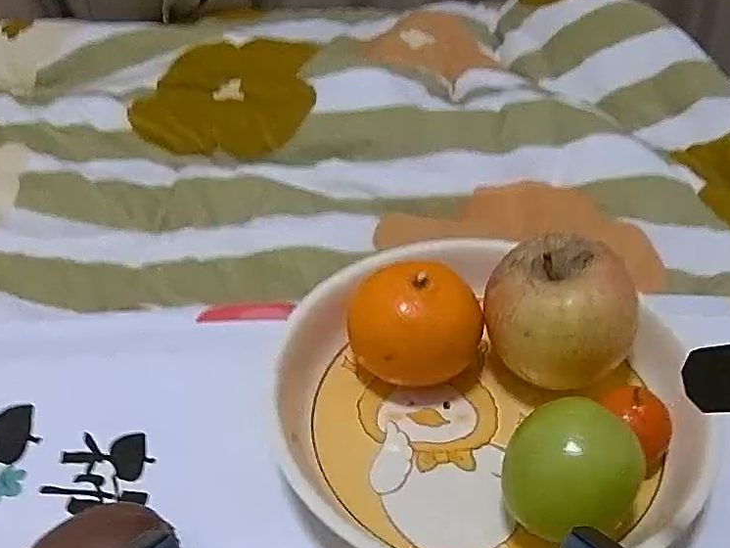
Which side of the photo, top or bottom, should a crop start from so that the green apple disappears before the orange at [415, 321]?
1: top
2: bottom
2
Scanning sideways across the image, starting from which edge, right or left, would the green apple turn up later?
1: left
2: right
1
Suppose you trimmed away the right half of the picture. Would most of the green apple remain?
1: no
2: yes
1
